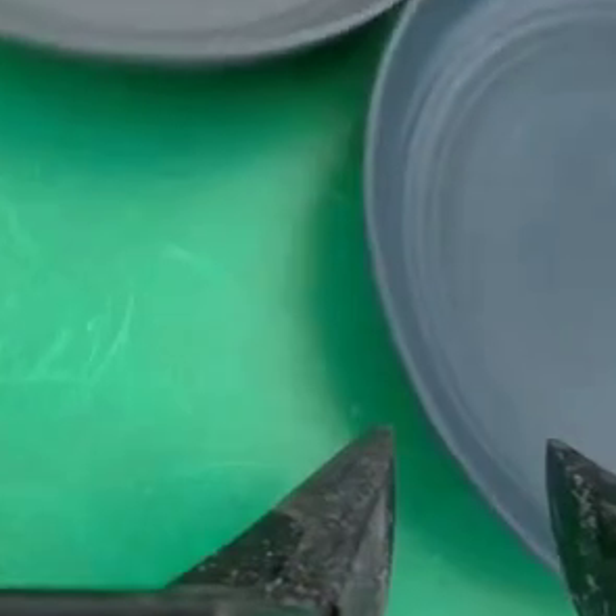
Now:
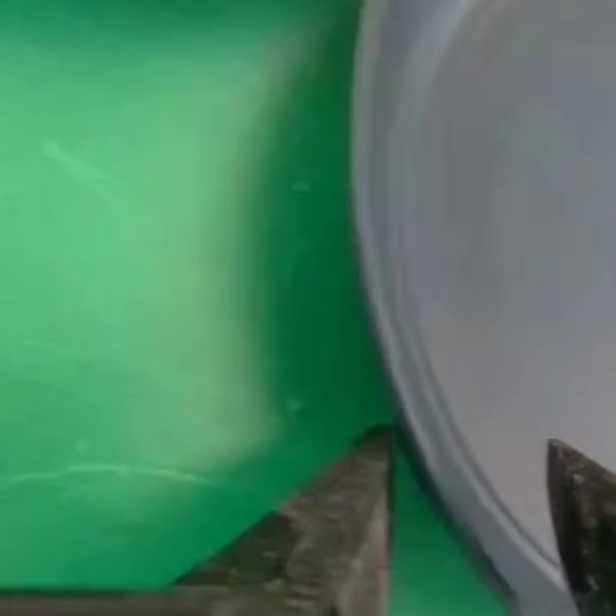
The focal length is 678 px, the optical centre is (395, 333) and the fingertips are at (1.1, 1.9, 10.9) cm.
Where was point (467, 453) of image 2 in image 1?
[497, 451]
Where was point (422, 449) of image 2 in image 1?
[451, 448]
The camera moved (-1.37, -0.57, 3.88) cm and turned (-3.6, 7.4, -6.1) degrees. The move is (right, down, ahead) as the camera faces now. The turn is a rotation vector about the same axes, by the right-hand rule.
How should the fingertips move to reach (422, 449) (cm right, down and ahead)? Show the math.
Same point in image 1: (451, 448)
Lens distortion: small
Without the rotation = (451, 448) rotated by (3.6, -7.4, 6.1) degrees = (353, 405)
Shift in x = 353 − 422 = -69 px
Pixels from centre = 353 − 395 = -42 px
Depth = (focal length × move right − pixels from centre × move ahead) / shift = (678 × (-1.37) − (-42) × 3.88) / (-69) = (-928.86 − (-162.96)) / (-69) = -765.9 / (-69) = 11.1 cm
Right of the camera = (x − centre x) × depth / focal length = (422 − 395) × 11.1 / 678 = 0.4 cm
Down from the camera = (y − centre y) × depth / focal length = (449 − 333) × 11.1 / 678 = 1.9 cm
Offset = (right, down, depth) − fingertips = (0.4, 1.9, 11.1) − (1.1, 1.9, 10.9) = (-0.7, 0.0, 0.2) cm
Between the fingers? yes
